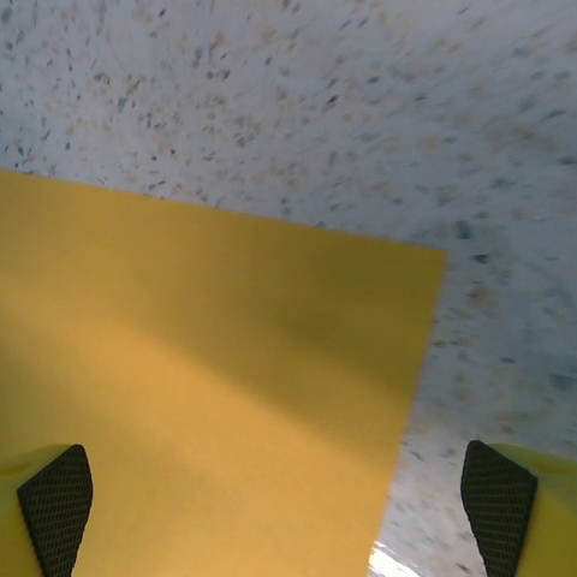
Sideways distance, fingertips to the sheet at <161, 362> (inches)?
Left by 1.3 inches
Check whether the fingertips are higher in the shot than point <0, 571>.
Yes
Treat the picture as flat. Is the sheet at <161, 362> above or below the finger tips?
Above
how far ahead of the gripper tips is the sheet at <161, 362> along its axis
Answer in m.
~0.046 metres
